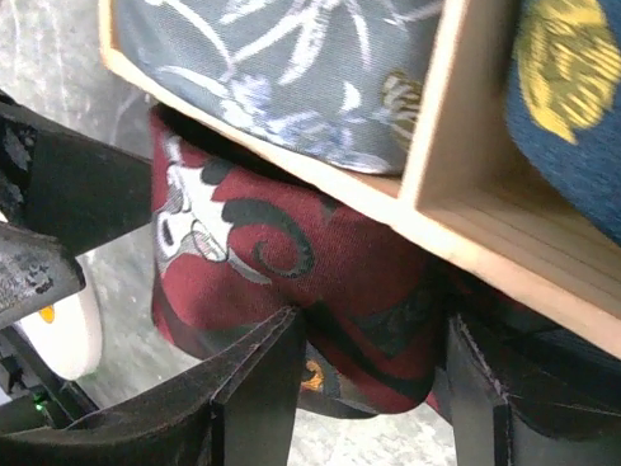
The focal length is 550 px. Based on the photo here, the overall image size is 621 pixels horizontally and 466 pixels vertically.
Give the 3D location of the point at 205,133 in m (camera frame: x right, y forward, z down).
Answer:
(-0.026, 0.147, -0.025)

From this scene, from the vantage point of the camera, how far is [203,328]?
15.6cm

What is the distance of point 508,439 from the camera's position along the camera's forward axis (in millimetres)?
63

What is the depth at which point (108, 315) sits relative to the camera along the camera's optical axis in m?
0.342

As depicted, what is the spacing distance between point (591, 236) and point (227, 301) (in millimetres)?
91

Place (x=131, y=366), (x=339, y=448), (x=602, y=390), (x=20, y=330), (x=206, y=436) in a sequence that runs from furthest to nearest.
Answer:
(x=20, y=330), (x=131, y=366), (x=339, y=448), (x=602, y=390), (x=206, y=436)

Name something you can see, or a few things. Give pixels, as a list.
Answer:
- grey-blue tie [281, 37]

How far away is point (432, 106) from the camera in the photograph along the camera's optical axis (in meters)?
0.093

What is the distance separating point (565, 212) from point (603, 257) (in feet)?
0.061

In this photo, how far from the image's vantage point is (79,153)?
219 millimetres

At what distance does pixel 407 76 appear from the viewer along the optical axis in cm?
9.8

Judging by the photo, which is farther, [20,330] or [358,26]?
[20,330]

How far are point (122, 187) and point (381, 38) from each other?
0.488ft

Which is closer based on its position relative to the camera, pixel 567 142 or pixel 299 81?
pixel 567 142

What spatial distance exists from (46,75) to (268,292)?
242mm

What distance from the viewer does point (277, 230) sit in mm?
132

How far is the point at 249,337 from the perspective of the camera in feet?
0.393

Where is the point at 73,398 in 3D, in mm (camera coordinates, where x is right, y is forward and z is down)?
(-166, 417, 118)
